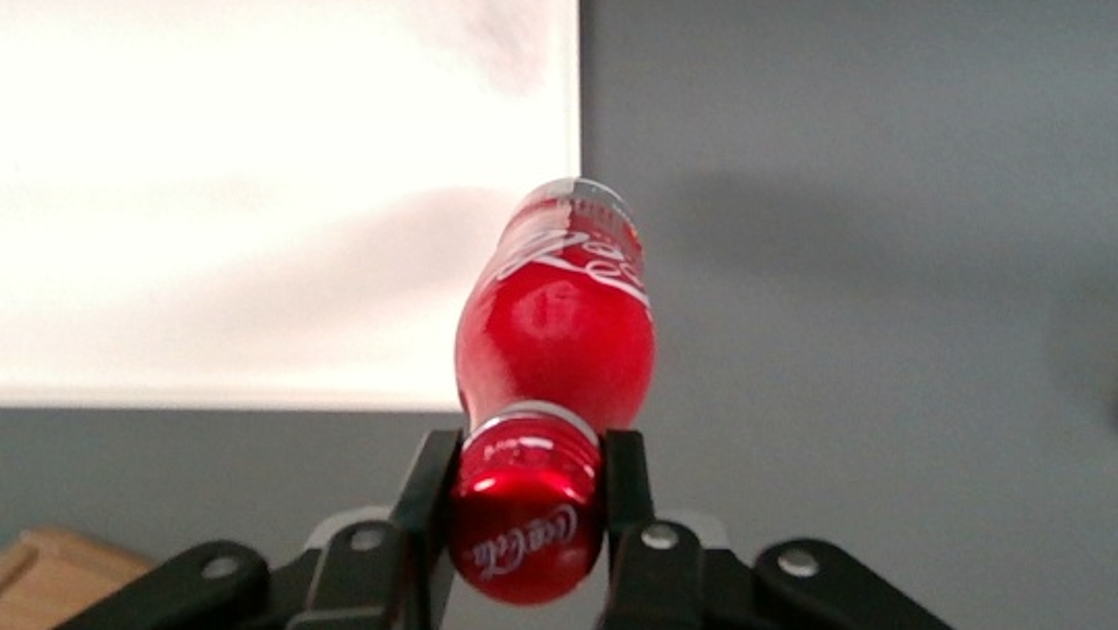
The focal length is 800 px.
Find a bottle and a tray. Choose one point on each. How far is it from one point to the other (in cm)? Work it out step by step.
Bottle: at (555, 334), depth ~ 18.4 cm
Tray: at (224, 148), depth ~ 42.3 cm
Gap across the image ~ 19.1 cm
Depth gap = 42.3 - 18.4 = 23.9 cm
Straight-line distance = sqrt(gap across the image**2 + depth gap**2) = sqrt(19.1**2 + 23.9**2) = 30.6 cm
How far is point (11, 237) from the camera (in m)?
0.438
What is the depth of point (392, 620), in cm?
9.6
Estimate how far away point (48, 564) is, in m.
0.465
